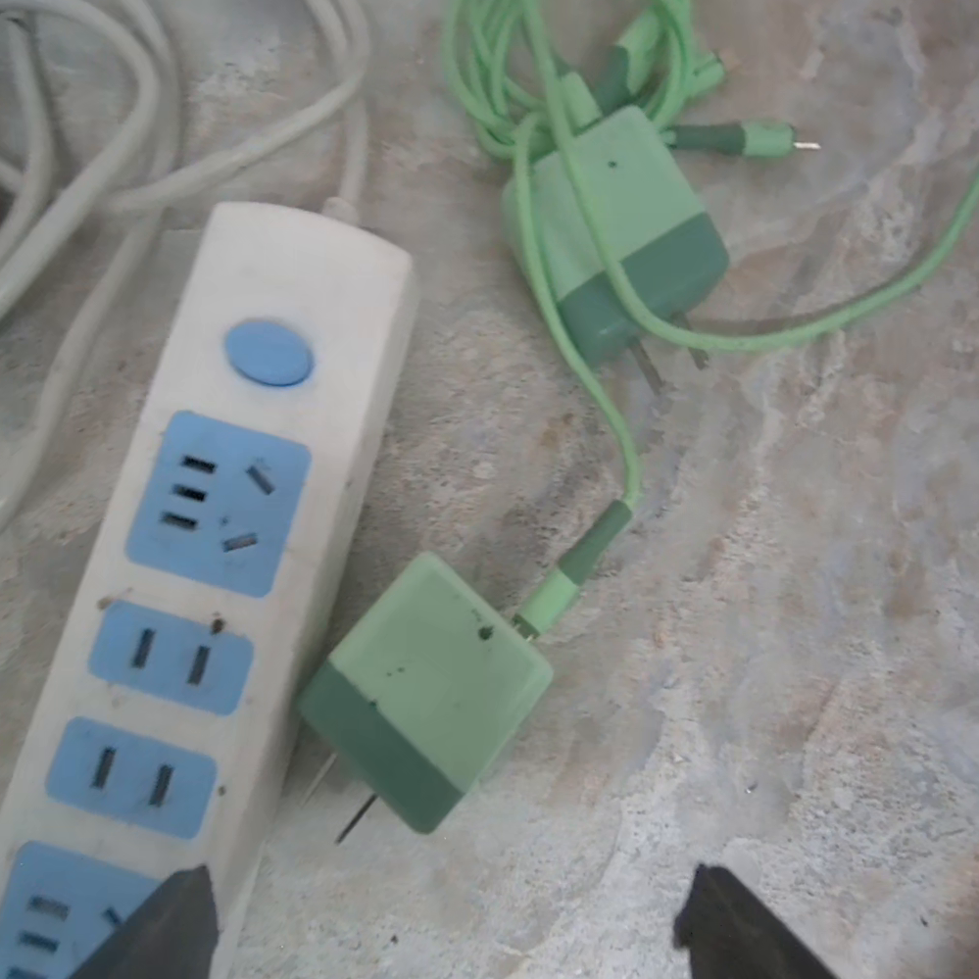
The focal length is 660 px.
Query: Relative to my gripper, is the pastel power strip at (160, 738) on the left or the right?
Result: Left
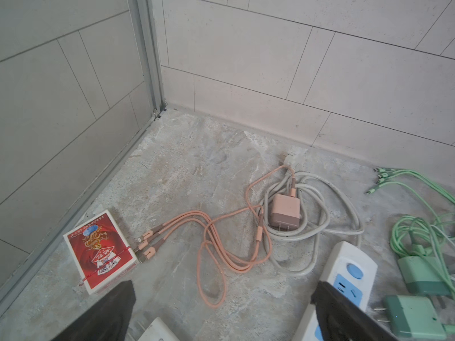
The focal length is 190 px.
Query: Relative to my gripper, is the power strip at (349, 269) on the left or the right?
Result: Right
